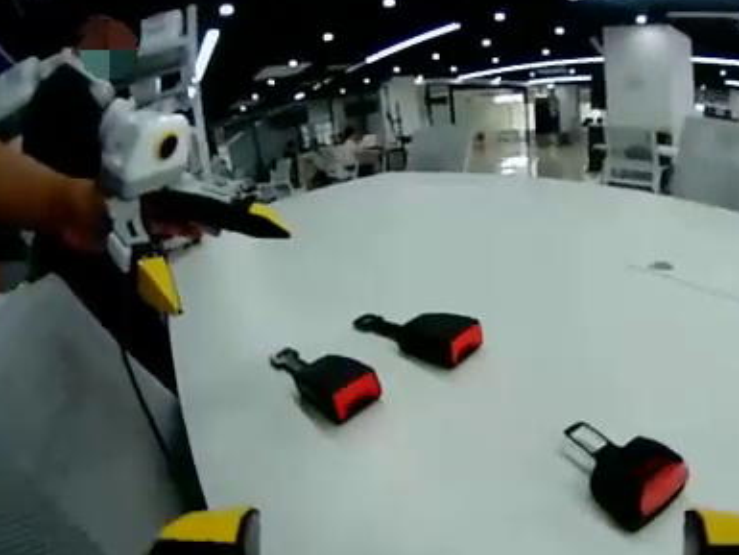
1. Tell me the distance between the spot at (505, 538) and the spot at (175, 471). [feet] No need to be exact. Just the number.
1
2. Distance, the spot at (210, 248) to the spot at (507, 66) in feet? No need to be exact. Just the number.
21
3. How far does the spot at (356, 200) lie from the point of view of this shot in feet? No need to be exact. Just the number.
4
